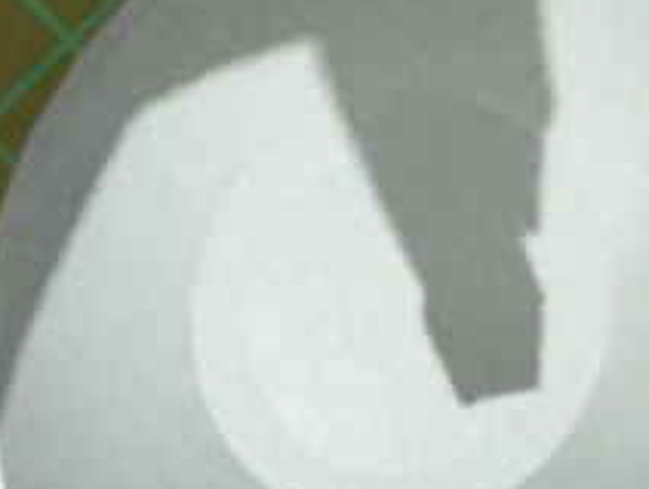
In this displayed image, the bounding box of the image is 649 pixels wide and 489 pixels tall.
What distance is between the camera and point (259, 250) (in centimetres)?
15.4

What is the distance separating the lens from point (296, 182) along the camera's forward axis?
0.506ft

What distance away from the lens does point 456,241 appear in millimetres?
164

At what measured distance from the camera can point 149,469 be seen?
14.4cm

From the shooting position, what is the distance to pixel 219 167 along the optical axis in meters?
0.147

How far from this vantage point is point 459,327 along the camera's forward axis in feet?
0.544

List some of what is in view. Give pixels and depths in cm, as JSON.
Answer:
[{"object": "bowl", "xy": [456, 309], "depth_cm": 16.5}]
